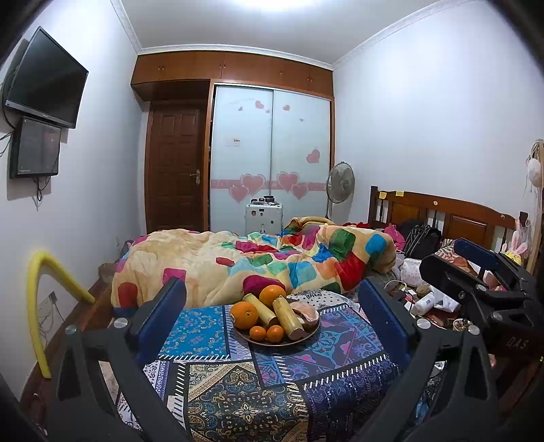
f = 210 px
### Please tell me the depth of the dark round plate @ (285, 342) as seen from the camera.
36.1 cm

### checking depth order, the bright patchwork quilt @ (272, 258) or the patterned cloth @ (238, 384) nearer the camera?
the patterned cloth

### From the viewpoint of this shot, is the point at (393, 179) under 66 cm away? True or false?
false

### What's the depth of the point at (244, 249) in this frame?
117.1 cm

